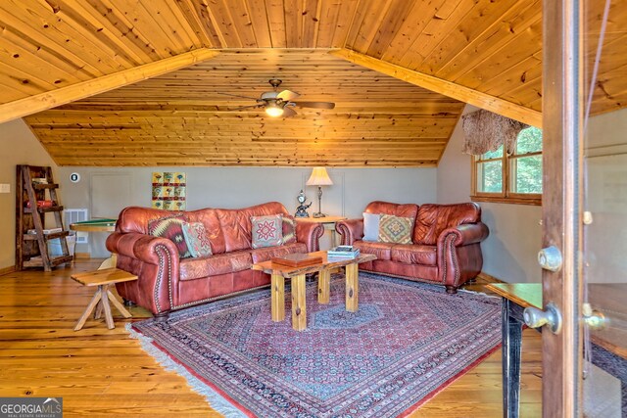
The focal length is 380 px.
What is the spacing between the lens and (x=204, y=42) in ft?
10.7

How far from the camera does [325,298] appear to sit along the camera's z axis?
3.70 meters

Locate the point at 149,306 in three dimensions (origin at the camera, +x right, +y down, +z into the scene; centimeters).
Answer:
(-145, 86, 334)

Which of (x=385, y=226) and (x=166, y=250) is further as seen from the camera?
(x=385, y=226)

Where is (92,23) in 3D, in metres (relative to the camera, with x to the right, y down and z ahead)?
(-1.37, -1.15, 2.35)

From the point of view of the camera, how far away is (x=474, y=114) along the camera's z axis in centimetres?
470

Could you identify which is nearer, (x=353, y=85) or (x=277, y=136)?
(x=353, y=85)

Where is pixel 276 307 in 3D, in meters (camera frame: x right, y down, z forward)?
(-0.31, 0.84, 3.22)

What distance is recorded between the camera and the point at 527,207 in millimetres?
3922

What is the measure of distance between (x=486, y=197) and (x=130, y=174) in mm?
5454

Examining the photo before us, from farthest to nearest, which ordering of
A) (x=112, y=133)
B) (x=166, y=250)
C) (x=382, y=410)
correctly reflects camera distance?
(x=112, y=133)
(x=166, y=250)
(x=382, y=410)

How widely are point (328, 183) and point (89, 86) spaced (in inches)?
132

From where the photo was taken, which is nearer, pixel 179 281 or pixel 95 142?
pixel 179 281

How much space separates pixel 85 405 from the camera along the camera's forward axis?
1987mm

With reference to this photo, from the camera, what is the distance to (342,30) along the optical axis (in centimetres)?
303

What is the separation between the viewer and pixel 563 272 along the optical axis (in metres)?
0.83

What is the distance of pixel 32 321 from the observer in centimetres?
327

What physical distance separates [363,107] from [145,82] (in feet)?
9.03

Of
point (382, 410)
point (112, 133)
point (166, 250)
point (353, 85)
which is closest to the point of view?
point (382, 410)

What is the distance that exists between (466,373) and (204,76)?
3.89 m

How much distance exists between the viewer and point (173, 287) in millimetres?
3387

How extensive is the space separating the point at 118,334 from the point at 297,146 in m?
3.71

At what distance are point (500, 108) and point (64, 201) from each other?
6.65m
